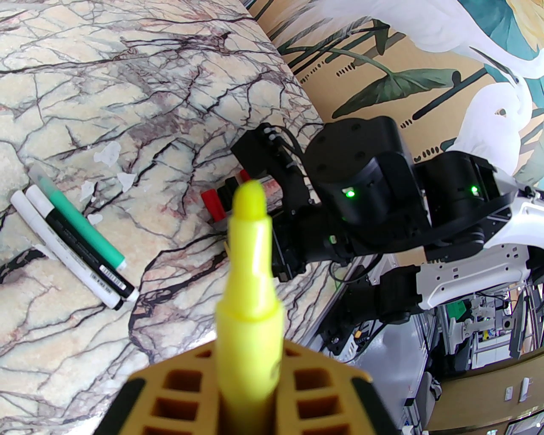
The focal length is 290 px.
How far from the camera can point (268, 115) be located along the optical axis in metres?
0.490

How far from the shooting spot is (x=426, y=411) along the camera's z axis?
1.707 meters

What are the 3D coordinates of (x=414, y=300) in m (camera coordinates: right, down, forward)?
(0.244, 0.134, 0.345)

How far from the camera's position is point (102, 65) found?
293mm

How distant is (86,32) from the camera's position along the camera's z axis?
0.936ft

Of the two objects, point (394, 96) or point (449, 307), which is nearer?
point (394, 96)

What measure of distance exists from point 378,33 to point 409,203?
22.37 inches

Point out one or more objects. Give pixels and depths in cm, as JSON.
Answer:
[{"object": "yellow pen", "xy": [249, 276], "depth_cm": 5.5}]

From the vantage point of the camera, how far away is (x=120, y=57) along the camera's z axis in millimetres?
315

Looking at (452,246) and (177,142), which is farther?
(177,142)

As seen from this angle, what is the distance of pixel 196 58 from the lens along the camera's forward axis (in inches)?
16.34

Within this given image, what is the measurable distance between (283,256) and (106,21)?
416mm

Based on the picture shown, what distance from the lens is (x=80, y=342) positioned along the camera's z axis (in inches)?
7.64

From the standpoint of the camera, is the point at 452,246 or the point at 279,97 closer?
the point at 452,246

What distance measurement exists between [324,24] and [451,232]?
63.9cm

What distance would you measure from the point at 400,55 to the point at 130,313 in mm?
706

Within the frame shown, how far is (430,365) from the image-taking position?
6.618 feet

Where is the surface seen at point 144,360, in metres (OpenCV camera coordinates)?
(-0.099, 0.145, 0.227)
